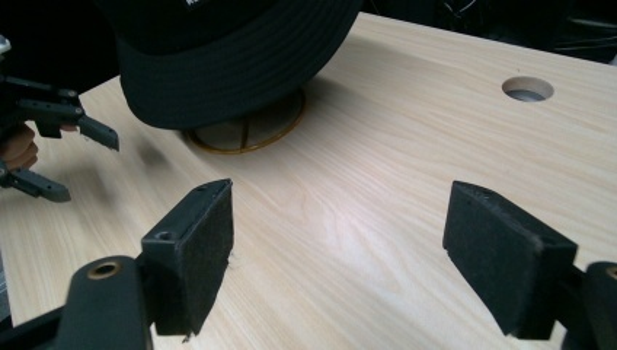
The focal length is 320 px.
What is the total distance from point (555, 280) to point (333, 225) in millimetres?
209

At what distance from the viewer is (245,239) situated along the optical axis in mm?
280

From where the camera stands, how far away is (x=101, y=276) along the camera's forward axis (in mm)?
61

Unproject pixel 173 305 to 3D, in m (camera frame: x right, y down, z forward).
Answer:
(-0.029, 0.028, 0.068)

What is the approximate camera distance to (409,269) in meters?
0.235

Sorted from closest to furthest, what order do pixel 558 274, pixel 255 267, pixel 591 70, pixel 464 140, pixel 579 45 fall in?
pixel 558 274 → pixel 255 267 → pixel 464 140 → pixel 591 70 → pixel 579 45

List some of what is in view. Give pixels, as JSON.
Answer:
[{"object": "thin golden wire ring", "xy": [248, 134]}]

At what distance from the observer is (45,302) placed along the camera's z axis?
0.276 meters

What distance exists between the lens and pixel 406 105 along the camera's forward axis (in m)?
0.354

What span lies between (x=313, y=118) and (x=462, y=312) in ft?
0.805

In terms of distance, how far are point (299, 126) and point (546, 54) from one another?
305mm

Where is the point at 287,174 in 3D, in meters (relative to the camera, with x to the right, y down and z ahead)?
(-0.020, -0.002, 0.321)

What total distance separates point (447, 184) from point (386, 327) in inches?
5.27

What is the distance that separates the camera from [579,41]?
1.517 m

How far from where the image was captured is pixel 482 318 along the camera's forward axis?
20.5 cm

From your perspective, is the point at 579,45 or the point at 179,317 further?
the point at 579,45

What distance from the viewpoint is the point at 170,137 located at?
0.402 meters
